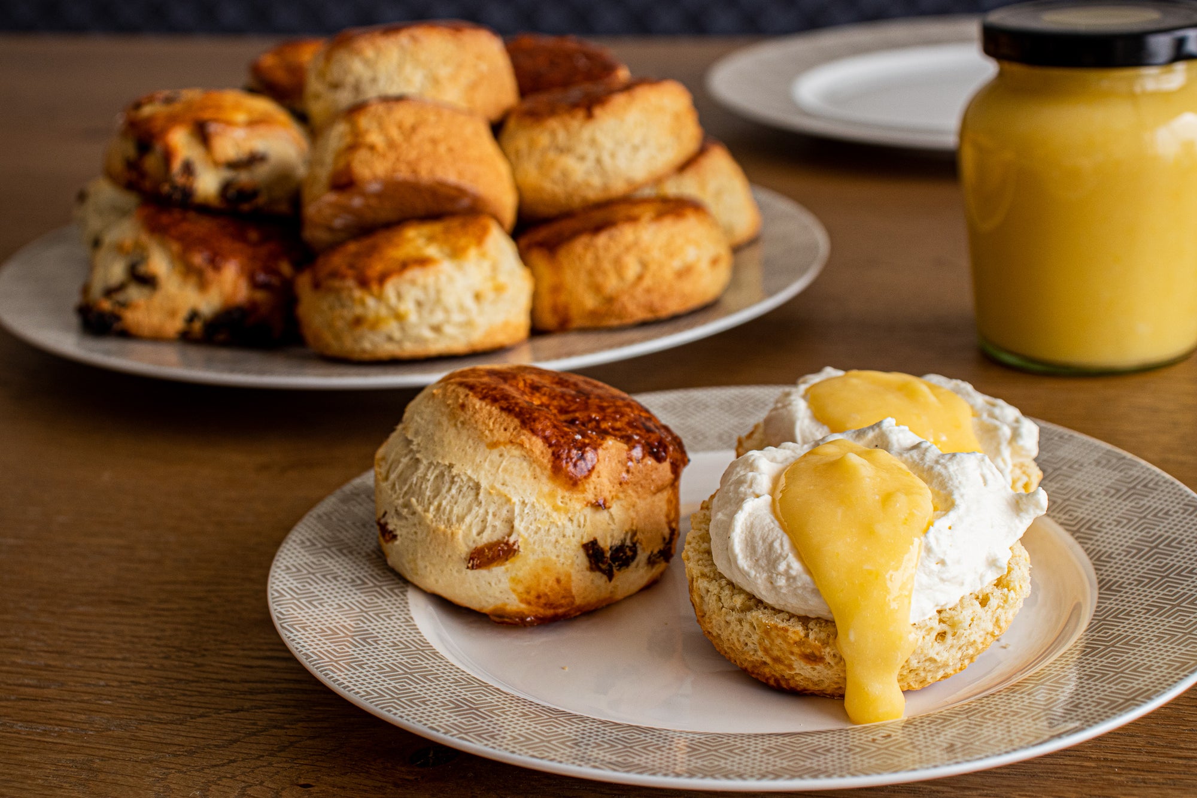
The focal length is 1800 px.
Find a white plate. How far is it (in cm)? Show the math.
Position in the image: (860, 82)
Opposite edges: (707, 87), (992, 72)
Size in the image = √((992 - 707)² + (87 - 72)²) = 285 px
Actual size ≈ 11.6 cm
Depth = focal length · actual size / size in the image = 1800 · 11.6 / 285 = 73.3 cm
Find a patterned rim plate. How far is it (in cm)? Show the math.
Position in the image: (809, 52)
Opposite edges: (708, 90), (977, 40)
Size in the image = √((977 - 708)² + (90 - 40)²) = 274 px
Actual size ≈ 11.3 cm
Depth = focal length · actual size / size in the image = 1800 · 11.3 / 274 = 74.2 cm
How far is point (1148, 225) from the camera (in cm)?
41.0
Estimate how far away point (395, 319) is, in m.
0.423
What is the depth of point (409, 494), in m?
0.337
